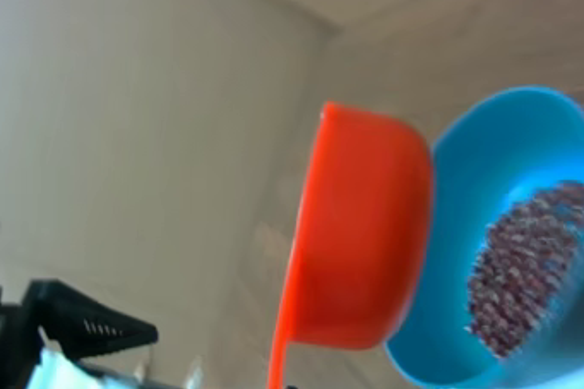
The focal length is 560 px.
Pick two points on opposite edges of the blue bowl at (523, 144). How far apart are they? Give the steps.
Actual span ~ 13.7 cm
Edge pixels: (494, 386), (565, 96)
Span in pixels = sqrt((565 - 494)**2 + (386 - 96)**2) = 299 px
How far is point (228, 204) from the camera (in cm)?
106.4
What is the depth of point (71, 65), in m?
0.91
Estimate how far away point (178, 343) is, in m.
1.11
